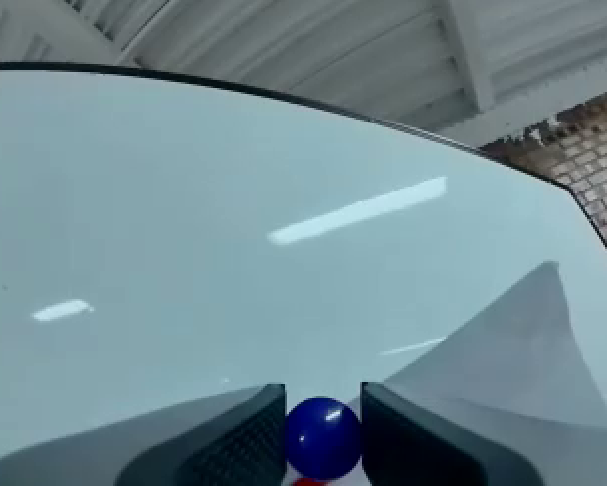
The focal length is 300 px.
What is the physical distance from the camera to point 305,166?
30.0cm

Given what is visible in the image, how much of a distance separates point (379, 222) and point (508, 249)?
189 millimetres

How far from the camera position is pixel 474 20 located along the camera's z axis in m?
1.062

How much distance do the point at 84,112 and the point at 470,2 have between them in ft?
5.001

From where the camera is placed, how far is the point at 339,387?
189 millimetres

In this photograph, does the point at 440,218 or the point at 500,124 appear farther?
the point at 500,124

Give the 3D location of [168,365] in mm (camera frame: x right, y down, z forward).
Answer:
(-82, 74, 168)

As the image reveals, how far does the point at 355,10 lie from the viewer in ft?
3.915

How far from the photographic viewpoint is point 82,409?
0.455 feet

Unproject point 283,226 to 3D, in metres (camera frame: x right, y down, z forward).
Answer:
(-0.017, -0.014, 0.250)

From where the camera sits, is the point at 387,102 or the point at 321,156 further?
the point at 387,102

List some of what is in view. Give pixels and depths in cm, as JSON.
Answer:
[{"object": "magnet", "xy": [323, 437], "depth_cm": 9.8}]

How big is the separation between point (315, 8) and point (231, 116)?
1.299 m

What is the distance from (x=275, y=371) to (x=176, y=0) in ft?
4.396

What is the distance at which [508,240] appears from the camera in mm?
340

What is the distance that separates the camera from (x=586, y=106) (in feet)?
3.592

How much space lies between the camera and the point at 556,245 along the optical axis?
14.91 inches

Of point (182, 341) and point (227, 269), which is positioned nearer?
point (182, 341)
